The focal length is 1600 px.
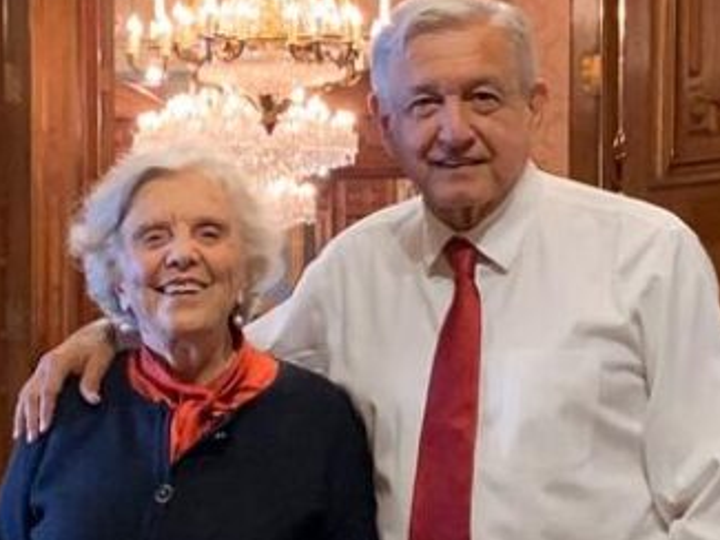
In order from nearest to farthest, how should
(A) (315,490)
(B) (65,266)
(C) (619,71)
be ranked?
(A) (315,490), (C) (619,71), (B) (65,266)

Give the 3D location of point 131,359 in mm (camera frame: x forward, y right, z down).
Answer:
(1815, -260, 102)

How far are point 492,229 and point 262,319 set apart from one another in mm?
370

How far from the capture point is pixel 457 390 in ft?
5.83

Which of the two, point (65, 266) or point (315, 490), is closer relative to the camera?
point (315, 490)

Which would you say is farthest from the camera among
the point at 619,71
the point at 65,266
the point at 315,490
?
the point at 65,266

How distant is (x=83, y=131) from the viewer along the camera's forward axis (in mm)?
7481

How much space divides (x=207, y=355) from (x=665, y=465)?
524 millimetres

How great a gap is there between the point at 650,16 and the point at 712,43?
198mm

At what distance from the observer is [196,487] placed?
1.68m

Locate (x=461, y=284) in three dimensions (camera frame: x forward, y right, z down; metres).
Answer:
(1.83, 0.12, 0.02)

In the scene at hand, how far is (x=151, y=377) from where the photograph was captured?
176cm

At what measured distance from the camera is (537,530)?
5.70 ft

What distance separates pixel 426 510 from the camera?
69.1 inches

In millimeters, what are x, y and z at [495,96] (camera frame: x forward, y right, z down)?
(1773, 149, -192)

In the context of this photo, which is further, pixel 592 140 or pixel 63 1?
pixel 63 1

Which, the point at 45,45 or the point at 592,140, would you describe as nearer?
the point at 592,140

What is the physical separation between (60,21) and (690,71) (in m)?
4.59

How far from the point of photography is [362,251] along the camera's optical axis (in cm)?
196

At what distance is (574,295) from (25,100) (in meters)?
2.27

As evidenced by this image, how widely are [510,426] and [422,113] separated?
36 centimetres

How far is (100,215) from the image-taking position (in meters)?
1.80

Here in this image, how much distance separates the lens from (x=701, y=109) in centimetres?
337
